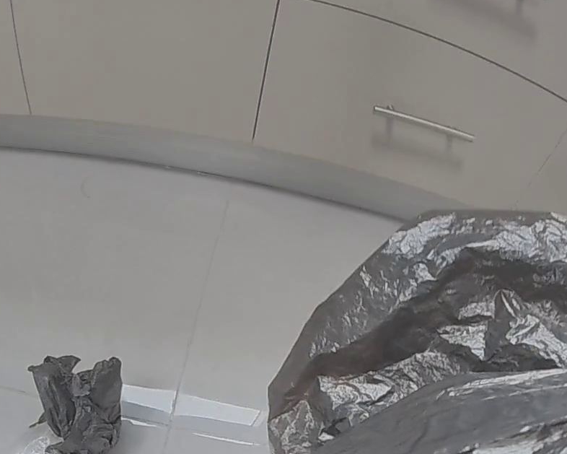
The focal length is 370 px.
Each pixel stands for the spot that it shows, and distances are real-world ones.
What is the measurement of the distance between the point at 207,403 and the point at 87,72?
19.73 inches

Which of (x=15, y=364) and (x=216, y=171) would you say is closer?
(x=15, y=364)

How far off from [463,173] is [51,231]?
0.654 m

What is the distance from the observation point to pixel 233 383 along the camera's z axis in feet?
1.320

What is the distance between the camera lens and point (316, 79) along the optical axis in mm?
520

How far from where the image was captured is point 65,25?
47.2cm

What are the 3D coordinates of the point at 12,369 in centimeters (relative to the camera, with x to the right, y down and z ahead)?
(-32.0, 15.0, 35.1)

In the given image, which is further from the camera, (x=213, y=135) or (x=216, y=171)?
(x=216, y=171)

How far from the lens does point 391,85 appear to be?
1.690 feet

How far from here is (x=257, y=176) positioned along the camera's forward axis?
27.46 inches

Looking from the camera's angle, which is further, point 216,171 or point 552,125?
point 216,171

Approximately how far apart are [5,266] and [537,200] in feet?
2.813

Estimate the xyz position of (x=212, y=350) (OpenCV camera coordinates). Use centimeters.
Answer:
(-8.7, 14.7, 43.1)

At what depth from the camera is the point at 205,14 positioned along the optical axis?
471mm

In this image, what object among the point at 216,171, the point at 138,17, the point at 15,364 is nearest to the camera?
the point at 15,364

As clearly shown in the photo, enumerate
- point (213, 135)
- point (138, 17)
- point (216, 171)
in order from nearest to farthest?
1. point (138, 17)
2. point (213, 135)
3. point (216, 171)

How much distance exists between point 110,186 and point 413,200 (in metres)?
0.539

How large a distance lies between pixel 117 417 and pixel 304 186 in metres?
0.518

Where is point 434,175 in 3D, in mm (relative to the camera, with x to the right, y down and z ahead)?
(243, -90, 598)

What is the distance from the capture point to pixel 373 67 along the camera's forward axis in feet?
1.648

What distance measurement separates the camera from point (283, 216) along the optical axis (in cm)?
65.4

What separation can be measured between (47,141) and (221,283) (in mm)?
471

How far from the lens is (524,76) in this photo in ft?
1.559
